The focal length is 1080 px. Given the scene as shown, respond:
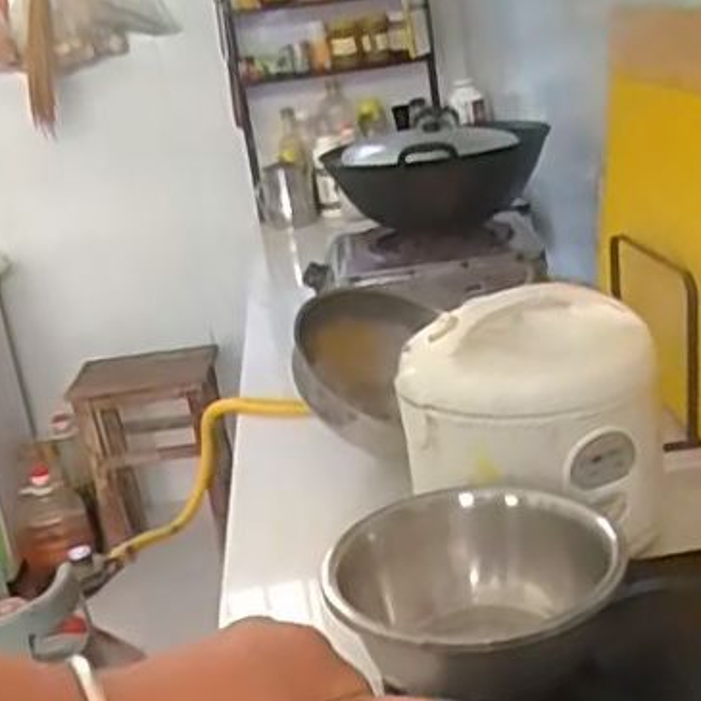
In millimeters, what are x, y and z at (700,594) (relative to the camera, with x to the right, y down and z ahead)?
(282, 197, 855)

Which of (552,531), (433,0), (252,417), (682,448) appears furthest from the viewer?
(433,0)

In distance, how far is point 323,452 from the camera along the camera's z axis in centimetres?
151.6

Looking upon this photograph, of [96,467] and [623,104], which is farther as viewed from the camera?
[96,467]

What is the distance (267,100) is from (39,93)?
1.914 feet

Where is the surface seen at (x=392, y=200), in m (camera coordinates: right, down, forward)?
(0.067, -0.238, 1.710)

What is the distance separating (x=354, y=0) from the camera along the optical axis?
282.4 cm

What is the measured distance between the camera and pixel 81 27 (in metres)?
2.716

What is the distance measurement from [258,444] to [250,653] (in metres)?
1.167

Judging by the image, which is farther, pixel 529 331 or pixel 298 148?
pixel 298 148

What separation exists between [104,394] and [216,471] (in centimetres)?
114.4

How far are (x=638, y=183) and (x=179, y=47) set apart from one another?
1802 mm

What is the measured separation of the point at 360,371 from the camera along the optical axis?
1.392 meters

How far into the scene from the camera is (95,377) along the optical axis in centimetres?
275.0

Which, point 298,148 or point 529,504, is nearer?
point 529,504

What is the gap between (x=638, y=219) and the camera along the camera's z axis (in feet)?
4.563

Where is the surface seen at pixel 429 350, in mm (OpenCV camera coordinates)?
(72, 0, 980)

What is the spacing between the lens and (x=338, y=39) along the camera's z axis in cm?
281.6

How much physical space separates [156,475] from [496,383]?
1950 mm

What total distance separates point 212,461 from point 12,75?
1.524 meters

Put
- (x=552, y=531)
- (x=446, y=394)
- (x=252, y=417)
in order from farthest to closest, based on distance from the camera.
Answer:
(x=252, y=417), (x=446, y=394), (x=552, y=531)

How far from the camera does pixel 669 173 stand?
51.87 inches

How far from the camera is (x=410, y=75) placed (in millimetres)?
2793
